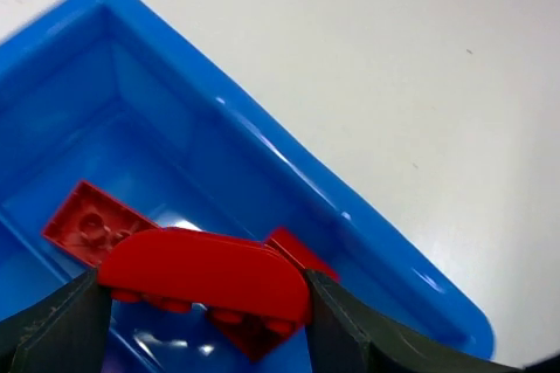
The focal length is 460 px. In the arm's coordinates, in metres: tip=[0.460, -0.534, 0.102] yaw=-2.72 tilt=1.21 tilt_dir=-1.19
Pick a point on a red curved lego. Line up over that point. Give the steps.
Red curved lego: at (200, 268)
Spot straight below the gripper: (206, 279)
Error right in the image ≈ -0.003 m
Error up in the image ≈ -0.002 m
Image right, in the arm's axes = (cos(yaw), sin(yaw)) = (cos(-2.72), sin(-2.72)) = (-0.912, -0.409)
Image up, in the arm's axes = (-sin(yaw), cos(yaw)) = (0.409, -0.912)
Move = error right · image right + error up · image up = -0.003 · (-0.912, -0.409) + (-0.002) · (0.409, -0.912) = (0.002, 0.003) m
Goal = tip + move = (0.460, -0.534) + (0.002, 0.003) = (0.462, -0.531) m
Distance to move = √(0.002² + 0.003²) = 0.004 m
Lined up to begin with (within 0.02 m)? 0.004 < 0.02, so yes
